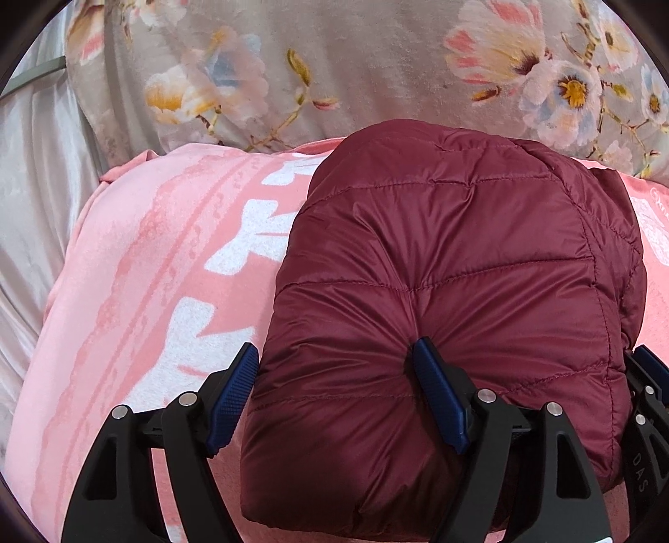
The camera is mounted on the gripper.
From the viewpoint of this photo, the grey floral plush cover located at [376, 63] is 0.27 meters away.
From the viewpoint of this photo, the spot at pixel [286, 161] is 0.37 meters away.
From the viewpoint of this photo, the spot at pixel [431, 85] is 0.28 meters away.
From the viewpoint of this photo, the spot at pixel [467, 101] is 0.29 meters away.
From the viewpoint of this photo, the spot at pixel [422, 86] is 0.29 meters away.
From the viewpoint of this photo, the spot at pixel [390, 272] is 0.12 meters away.
